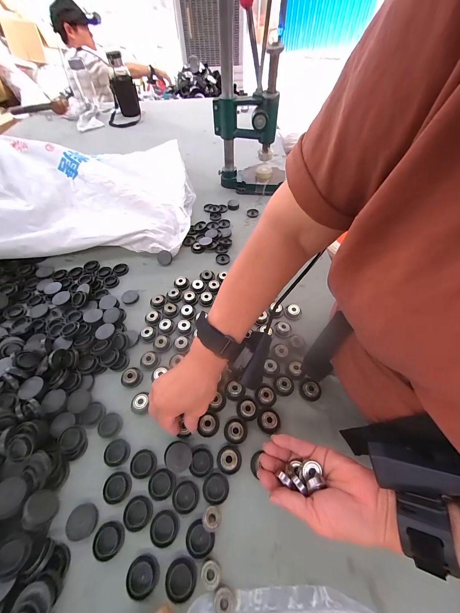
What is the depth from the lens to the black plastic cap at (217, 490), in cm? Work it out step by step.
Edges: (215, 471), (215, 505)
True size across the view: about 4.2 cm
Size in the image = 505 - 471 = 34 px
Focal length: about 230 px
Distance from the camera = focal length * true size / size in the image = 230 * 4.2 / 34 = 28.4 cm
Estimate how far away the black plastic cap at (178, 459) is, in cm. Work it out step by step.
Edges: (178, 440), (178, 474)
True size across the view: about 4.4 cm
Size in the image = 474 - 440 = 34 px
Distance from the camera = focal length * true size / size in the image = 230 * 4.4 / 34 = 29.8 cm
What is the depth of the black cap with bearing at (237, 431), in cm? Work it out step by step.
Edges: (235, 417), (235, 445)
True size across the view: about 3.8 cm
Size in the image = 445 - 417 = 28 px
Distance from the camera = focal length * true size / size in the image = 230 * 3.8 / 28 = 31.2 cm
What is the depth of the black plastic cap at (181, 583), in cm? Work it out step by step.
Edges: (181, 556), (181, 603)
True size across the view: about 4.9 cm
Size in the image = 603 - 556 = 47 px
Distance from the camera = focal length * true size / size in the image = 230 * 4.9 / 47 = 24.0 cm
